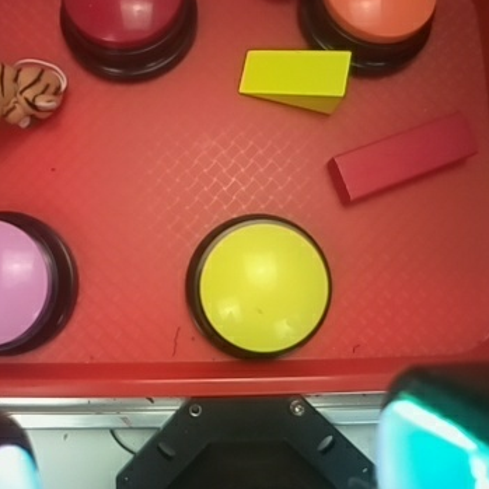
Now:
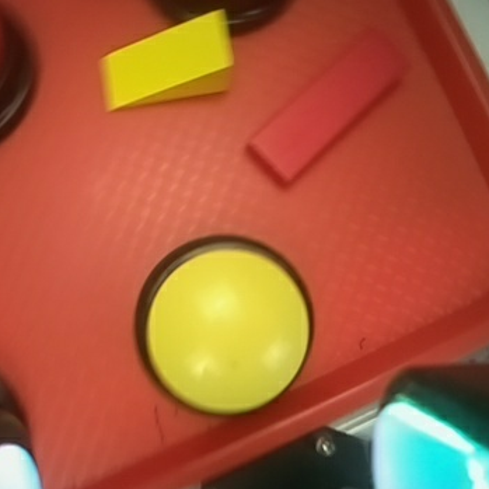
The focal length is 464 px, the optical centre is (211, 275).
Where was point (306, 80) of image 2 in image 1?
[393, 131]
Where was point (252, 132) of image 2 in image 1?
[337, 153]
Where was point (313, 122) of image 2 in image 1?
[386, 164]
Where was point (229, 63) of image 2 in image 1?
[340, 94]
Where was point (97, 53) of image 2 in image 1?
[244, 46]
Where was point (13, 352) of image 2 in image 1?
[86, 242]
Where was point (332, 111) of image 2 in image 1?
[404, 162]
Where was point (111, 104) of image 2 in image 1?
[240, 88]
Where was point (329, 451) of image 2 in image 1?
[299, 413]
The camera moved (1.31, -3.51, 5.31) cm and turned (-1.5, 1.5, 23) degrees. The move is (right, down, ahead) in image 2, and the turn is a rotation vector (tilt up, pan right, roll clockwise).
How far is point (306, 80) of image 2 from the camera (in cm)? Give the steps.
In image 1: (393, 131)
Lens distortion: small
Without the rotation = (393, 131) rotated by (1.5, -1.5, -23) degrees = (308, 61)
Shift in y = 61 - 80 = -19 px
Pixels from centre = 61 - 275 = -214 px
Depth = (focal length * move down - pixels from centre * move ahead) / shift = (464 * (-3.51) - (-214) * 5.31) / (-19) = (-1628.64 - (-1136.34)) / (-19) = -492.3 / (-19) = 25.9 cm
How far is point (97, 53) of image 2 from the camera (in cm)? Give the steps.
In image 1: (244, 46)
Lens distortion: small
Without the rotation = (244, 46) rotated by (1.5, -1.5, -23) degrees = (137, 39)
Shift in x = 137 - 97 = 40 px
Pixels from centre = 137 - 211 = -74 px
Depth = (focal length * move right - pixels from centre * move ahead) / shift = (464 * 1.31 - (-74) * 5.31) / 40 = (607.84 - (-392.94)) / 40 = 1000.78 / 40 = 25.0 cm
